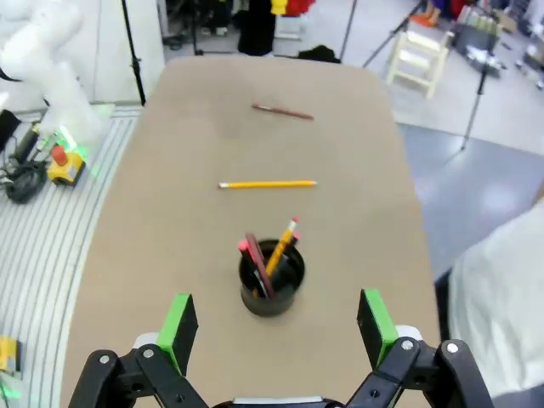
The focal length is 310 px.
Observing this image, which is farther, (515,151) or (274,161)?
(515,151)

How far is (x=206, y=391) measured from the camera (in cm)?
37.9

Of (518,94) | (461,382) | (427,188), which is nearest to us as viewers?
(461,382)

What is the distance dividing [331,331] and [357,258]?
0.431ft

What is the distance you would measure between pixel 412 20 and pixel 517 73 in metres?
1.788

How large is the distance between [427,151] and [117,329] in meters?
2.169

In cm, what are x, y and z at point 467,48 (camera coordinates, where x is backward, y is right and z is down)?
(-281.9, 239.6, -203.4)

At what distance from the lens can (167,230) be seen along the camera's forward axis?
504 mm

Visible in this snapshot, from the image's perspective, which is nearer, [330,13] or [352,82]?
[352,82]

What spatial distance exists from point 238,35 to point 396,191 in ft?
8.802

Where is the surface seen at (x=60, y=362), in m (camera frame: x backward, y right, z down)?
(-0.474, -0.430, 0.302)

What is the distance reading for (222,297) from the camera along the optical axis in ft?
1.485

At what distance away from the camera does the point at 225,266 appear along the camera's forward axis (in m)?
0.479

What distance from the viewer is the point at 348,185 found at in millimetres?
575

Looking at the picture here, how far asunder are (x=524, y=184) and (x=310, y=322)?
2565 mm

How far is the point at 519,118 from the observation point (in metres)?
2.432

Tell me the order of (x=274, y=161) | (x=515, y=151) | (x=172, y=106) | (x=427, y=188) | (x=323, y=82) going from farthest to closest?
(x=515, y=151)
(x=427, y=188)
(x=323, y=82)
(x=172, y=106)
(x=274, y=161)

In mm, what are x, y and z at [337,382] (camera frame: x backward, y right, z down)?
(-395, 96, 242)

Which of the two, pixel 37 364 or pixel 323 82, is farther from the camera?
pixel 323 82

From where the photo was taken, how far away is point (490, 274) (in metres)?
0.458

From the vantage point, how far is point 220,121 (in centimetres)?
64.7

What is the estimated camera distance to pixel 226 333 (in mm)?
425

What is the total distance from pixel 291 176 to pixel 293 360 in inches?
12.95
